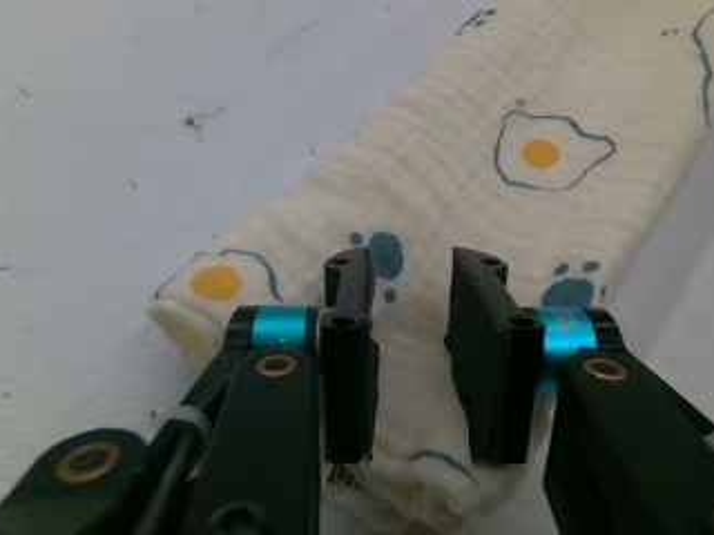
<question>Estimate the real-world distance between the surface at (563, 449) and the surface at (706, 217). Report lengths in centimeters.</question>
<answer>about 10.8 cm</answer>
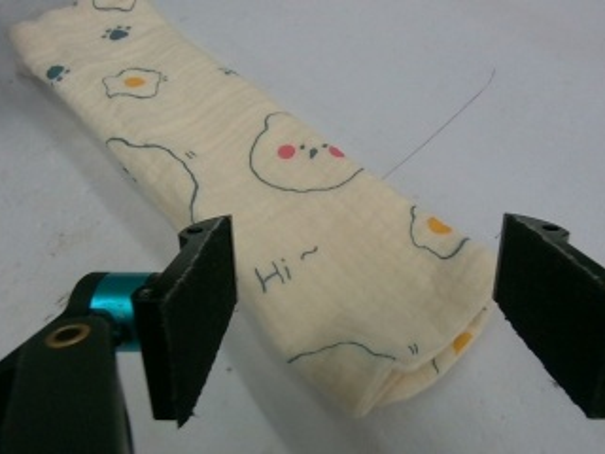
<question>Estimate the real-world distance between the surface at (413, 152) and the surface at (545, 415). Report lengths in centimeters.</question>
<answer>about 12.0 cm</answer>
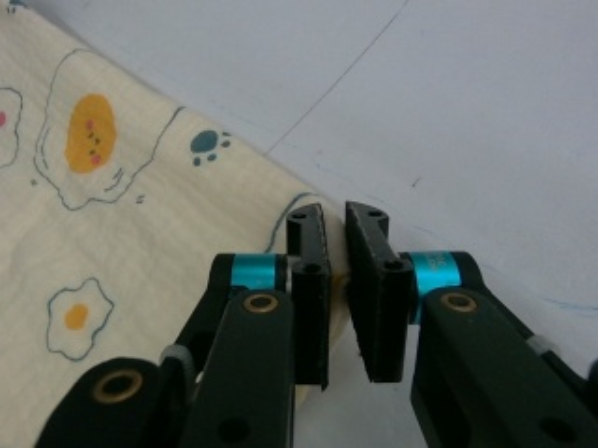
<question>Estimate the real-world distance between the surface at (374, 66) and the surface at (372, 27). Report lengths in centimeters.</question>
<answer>about 2.4 cm</answer>
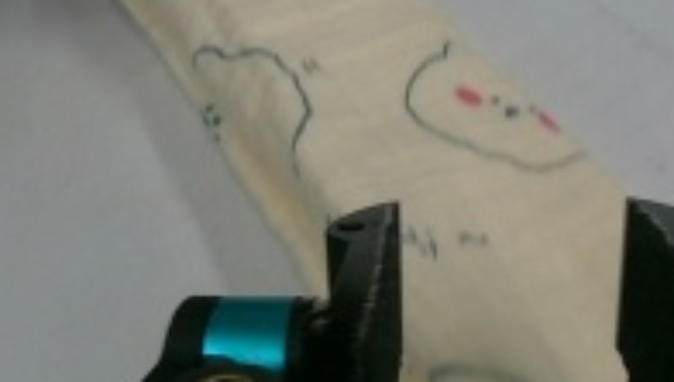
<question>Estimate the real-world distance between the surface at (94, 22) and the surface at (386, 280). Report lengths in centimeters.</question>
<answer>about 26.1 cm</answer>
